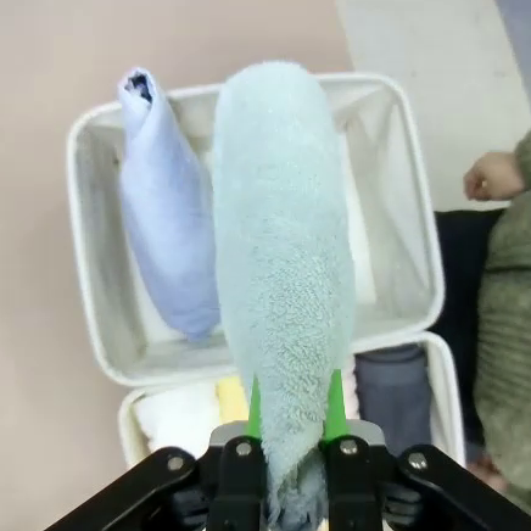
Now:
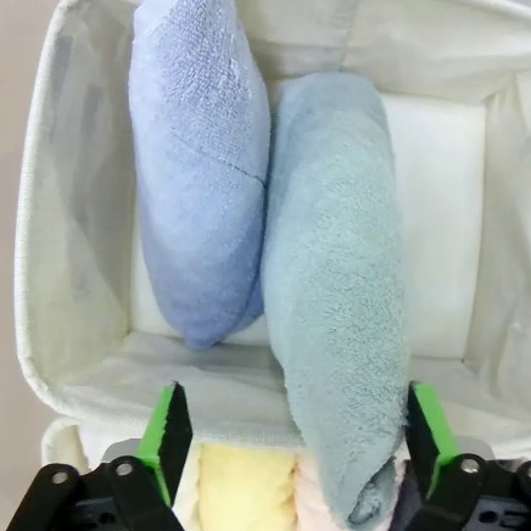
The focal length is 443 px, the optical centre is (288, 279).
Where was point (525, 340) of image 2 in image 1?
[404, 272]
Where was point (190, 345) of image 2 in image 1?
[191, 339]
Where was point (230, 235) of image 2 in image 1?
[203, 256]
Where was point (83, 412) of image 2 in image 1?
[146, 380]
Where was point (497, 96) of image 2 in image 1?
[349, 123]
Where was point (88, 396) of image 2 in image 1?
[144, 373]
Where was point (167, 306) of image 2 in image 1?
[170, 316]
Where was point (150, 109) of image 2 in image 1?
[146, 192]
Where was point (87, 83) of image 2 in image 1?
[90, 182]
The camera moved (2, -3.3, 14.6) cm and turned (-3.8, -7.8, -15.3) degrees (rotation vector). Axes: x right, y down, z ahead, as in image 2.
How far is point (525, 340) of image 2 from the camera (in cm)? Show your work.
Match in image 1: (404, 272)
Lens distortion: too large to triangulate
Depth: about 23.6 cm
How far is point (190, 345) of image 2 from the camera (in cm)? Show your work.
Match in image 1: (191, 339)
Lens distortion: small
With the camera's turn undone = (191, 339) rotated by (3.8, 7.8, 15.3) degrees = (244, 290)
Shift in y = 290 - 345 = -55 px
Pixels from centre = 290 - 279 = 11 px
Depth = (focal length * move down - pixels from centre * move ahead) / shift = (443 * (-3.3) - 11 * 14.6) / (-55) = (-1461.9 - 160.6) / (-55) = -1622.5 / (-55) = 29.5 cm
